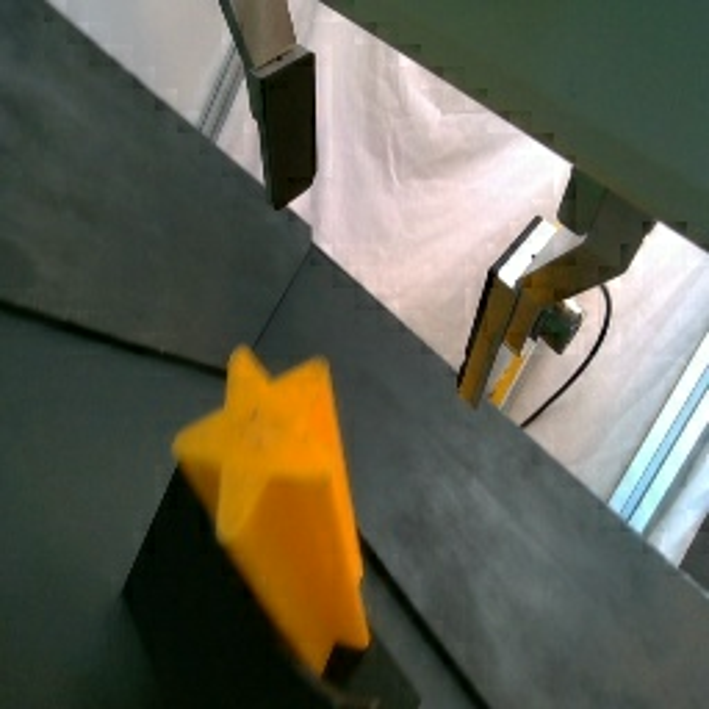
**At what distance from the camera does point column 131, row 142 appear? Measure in centimetres. No need to be exact. Reply in plain English.**
Maybe 42 cm.

**Need depth of point column 405, row 383 from the camera. Measure in centimetres. No need to be exact. Reply in plain English.**
Approximately 50 cm.

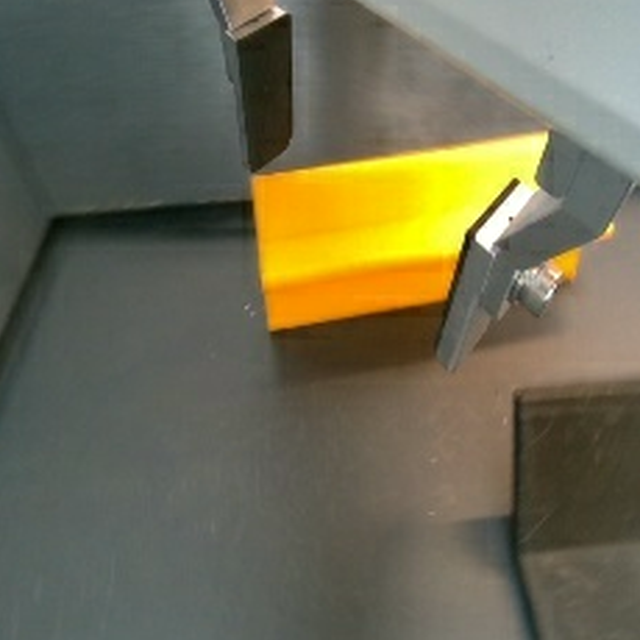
**At what distance from the camera does point column 212, row 549 appear? Measure in centimetres. No need to be exact. Reply in plain English.**
Maybe 15 cm.

**Need depth of point column 580, row 421 from the camera. Measure in centimetres. No need to be exact. Reply in plain English.**
Approximately 14 cm.

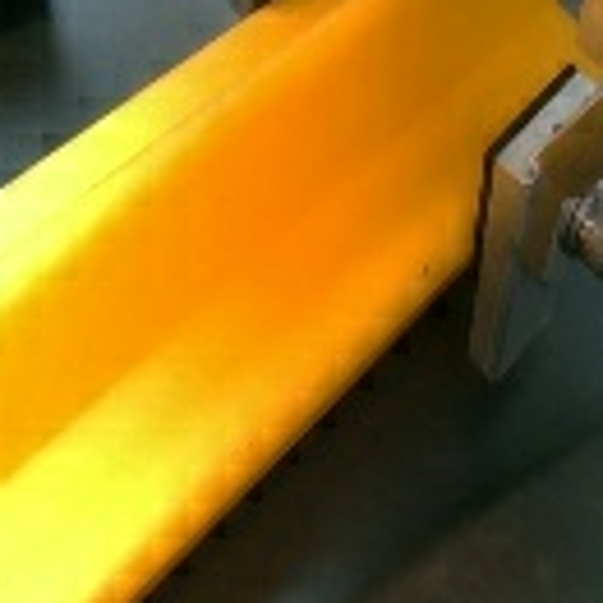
**At what distance from the camera does point column 573, row 490 appear? Measure in centimetres. No need to be exact. Reply in plain English.**
Maybe 11 cm.

**Need depth of point column 361, row 416 from the camera. Measure in centimetres. No need to be exact. Reply in plain English.**
Approximately 14 cm.

